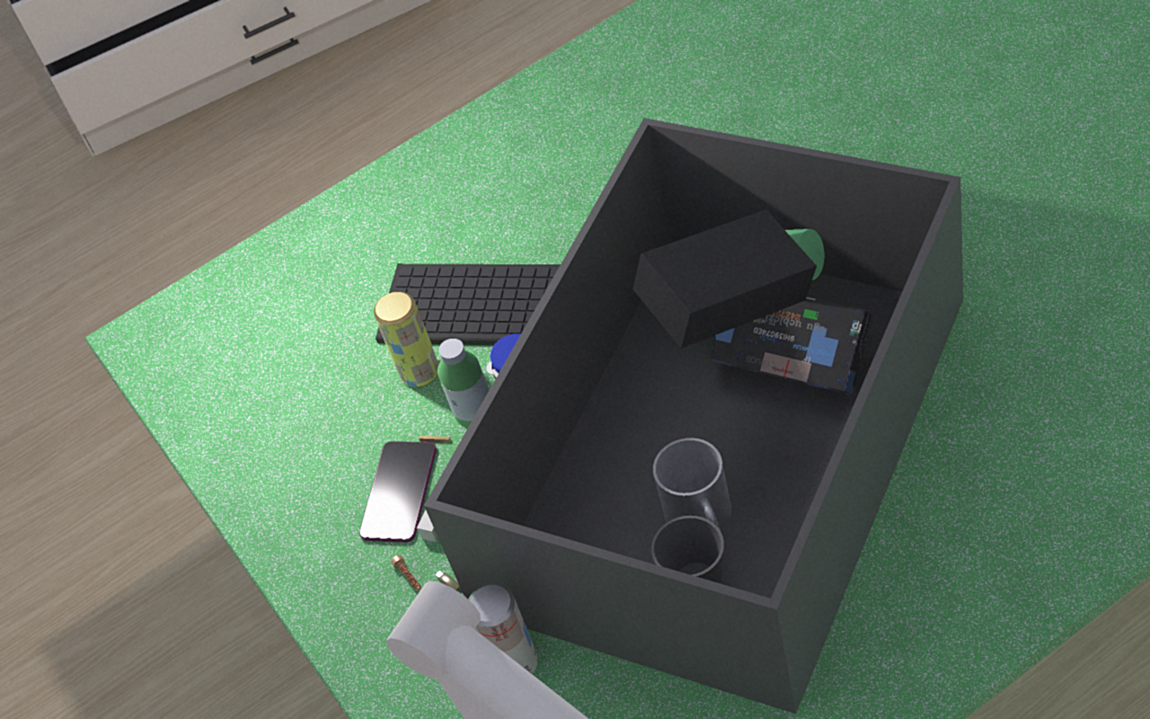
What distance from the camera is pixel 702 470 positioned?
2.093 meters

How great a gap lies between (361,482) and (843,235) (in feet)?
2.193

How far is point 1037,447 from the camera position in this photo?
2.070 m

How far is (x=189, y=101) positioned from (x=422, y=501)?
6.523ft

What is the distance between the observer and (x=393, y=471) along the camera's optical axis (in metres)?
2.208

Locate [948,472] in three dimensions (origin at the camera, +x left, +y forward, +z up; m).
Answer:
(-0.432, 2.071, -0.130)

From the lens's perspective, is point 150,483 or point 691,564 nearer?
point 691,564

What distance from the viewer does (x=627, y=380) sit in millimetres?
2237

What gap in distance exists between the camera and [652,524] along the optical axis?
2097 millimetres

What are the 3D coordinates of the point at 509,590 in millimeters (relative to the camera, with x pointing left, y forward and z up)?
(70, 1923, -249)

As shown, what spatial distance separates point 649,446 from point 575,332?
166 millimetres

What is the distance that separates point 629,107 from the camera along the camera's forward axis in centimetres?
254.7

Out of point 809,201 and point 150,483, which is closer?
point 809,201

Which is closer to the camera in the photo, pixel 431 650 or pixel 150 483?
pixel 431 650

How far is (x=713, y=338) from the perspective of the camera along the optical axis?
7.393 ft

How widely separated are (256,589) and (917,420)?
1413 millimetres

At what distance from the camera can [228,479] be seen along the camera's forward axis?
7.409 ft
